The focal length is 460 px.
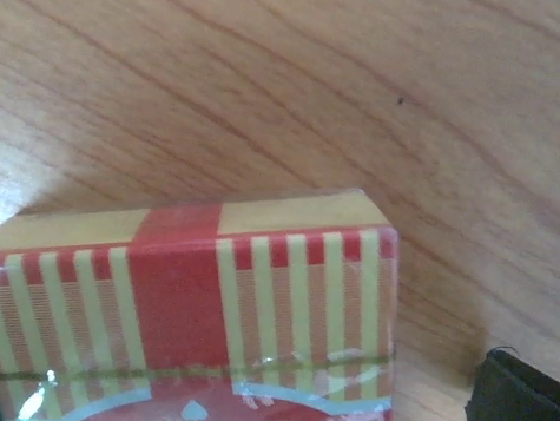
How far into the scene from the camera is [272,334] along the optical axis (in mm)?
66

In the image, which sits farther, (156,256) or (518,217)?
(518,217)

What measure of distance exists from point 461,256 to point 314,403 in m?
0.04

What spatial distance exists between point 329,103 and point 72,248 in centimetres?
4.7

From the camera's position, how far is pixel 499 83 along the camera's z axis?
8.0 centimetres

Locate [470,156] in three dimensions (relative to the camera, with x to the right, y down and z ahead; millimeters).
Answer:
(34, -10, 84)

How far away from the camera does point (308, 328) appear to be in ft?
0.22

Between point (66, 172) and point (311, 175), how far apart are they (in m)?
0.04

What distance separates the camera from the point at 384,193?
0.09 metres

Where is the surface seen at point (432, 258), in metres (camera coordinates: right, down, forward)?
(0.029, 0.009, 0.091)

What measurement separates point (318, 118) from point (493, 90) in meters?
0.03

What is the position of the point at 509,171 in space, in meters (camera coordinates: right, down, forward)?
(0.041, -0.007, 0.086)

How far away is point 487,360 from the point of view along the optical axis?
86mm

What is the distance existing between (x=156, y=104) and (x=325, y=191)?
0.03 meters

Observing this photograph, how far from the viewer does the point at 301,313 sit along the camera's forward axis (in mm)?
65

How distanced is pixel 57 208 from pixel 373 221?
0.06 meters

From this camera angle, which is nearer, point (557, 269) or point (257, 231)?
point (257, 231)

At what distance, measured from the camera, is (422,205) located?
8.7 centimetres

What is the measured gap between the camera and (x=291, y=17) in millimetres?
74

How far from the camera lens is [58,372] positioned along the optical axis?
6.7 centimetres

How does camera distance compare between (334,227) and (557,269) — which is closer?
(334,227)
